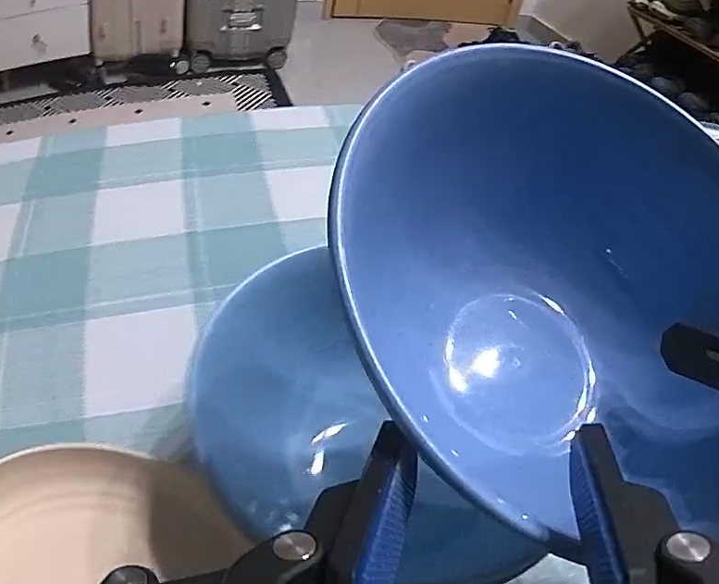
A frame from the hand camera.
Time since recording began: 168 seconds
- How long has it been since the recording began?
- It has been 168 seconds since the recording began.
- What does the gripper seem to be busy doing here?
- Picking up or stacking bowls
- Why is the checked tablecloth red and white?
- It's actually green and white
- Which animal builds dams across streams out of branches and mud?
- Beavers build dams out of branches and mud.
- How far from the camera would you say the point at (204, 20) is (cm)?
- 186 cm, roughly.
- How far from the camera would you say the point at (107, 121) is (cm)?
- It's roughly 164 cm from the lens.
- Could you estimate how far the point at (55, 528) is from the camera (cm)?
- The point at (55, 528) sits about 29 cm away.
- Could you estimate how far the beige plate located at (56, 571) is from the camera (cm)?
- Looks like 28 cm.
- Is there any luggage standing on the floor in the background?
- Yes, there are suitcases standing near the back of the room.
